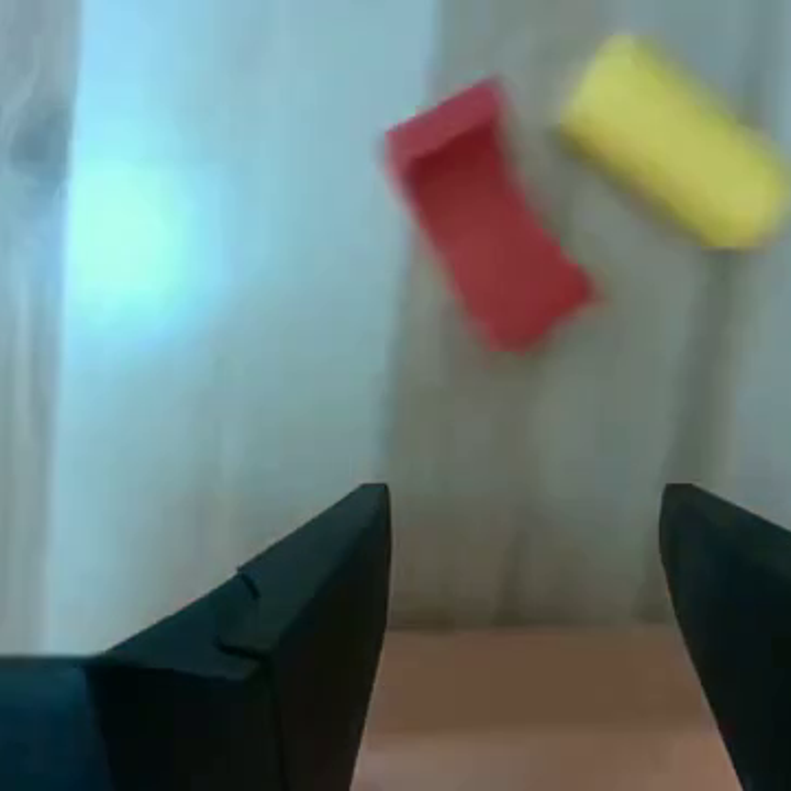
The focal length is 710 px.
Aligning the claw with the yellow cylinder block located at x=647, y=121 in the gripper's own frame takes 3.5 cm to the right and 6.1 cm up.
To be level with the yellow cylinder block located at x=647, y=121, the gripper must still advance 9.0 cm.
